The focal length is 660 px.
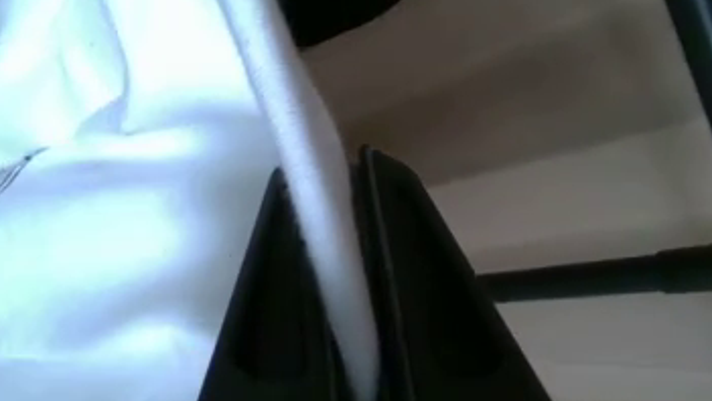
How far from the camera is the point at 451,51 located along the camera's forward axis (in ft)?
2.175

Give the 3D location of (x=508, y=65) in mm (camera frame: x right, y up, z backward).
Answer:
(139, 124, -621)

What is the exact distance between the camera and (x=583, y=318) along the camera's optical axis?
0.663 m

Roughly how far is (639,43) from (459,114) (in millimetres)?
188

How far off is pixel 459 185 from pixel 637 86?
21.1 centimetres

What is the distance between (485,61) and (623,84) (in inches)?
5.16

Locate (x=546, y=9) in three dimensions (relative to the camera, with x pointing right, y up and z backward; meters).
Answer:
(0.162, 0.165, -0.580)

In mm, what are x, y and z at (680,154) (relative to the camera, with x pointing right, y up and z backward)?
(254, 36, -540)

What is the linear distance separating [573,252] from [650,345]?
105 mm

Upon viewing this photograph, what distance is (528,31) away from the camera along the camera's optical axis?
0.599m

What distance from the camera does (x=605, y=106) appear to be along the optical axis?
1.875 feet

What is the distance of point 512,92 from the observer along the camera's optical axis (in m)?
0.629

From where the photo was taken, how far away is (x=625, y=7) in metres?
0.536

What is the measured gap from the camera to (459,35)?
2.129ft

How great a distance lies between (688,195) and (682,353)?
0.488 feet

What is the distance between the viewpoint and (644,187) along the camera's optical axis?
0.568 m

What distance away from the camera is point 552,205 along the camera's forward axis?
2.077 ft

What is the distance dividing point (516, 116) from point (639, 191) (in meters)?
0.128
